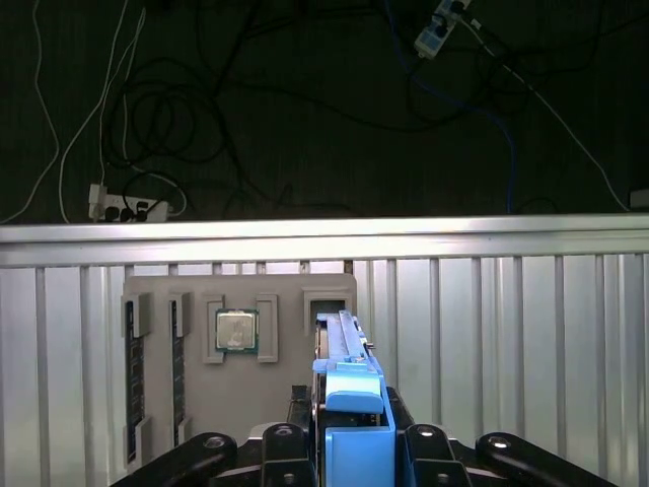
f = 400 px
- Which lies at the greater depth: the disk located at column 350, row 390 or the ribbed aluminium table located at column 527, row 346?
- The ribbed aluminium table.
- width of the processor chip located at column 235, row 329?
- 0.037 meters.
